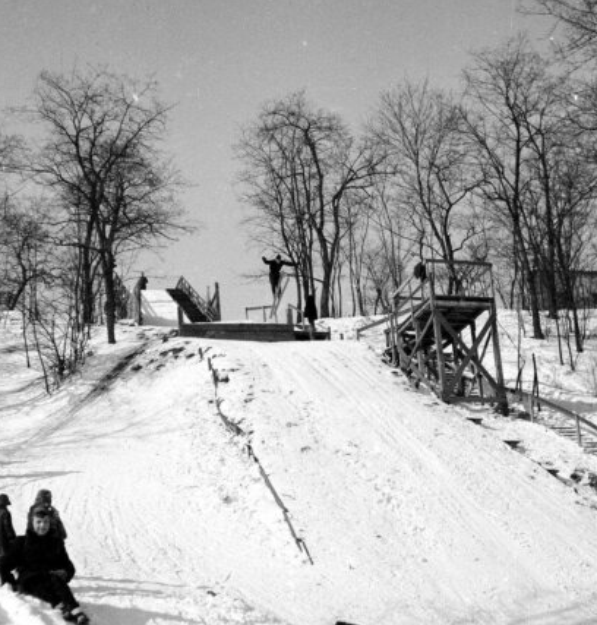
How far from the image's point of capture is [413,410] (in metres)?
15.9

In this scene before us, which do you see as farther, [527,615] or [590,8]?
[527,615]

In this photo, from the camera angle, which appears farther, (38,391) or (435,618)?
(38,391)

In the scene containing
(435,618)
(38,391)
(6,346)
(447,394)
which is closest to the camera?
(435,618)

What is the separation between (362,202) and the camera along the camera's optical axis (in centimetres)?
3543

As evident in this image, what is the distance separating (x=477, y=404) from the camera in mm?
17630

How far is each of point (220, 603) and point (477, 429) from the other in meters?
9.91

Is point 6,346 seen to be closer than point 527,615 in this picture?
No

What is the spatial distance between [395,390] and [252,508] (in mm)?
7084

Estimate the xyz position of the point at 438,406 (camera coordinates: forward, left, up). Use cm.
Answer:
(1644, -387, -263)

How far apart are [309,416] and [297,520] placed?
14.8 feet

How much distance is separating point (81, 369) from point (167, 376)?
4180 mm

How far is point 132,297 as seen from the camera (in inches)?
1318

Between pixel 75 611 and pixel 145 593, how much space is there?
69.2 inches

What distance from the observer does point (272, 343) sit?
21869 mm

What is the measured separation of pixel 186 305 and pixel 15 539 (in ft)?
84.8

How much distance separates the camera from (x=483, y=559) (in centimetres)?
1005

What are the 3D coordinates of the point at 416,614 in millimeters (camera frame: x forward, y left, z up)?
(8361, -1693, -4360)

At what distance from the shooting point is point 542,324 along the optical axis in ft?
100

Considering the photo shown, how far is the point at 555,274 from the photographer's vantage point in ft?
103

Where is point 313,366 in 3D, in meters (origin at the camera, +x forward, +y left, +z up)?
(18.64, -0.47, -1.75)

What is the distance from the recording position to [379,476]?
498 inches

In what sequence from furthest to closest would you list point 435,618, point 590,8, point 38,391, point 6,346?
point 6,346
point 38,391
point 435,618
point 590,8
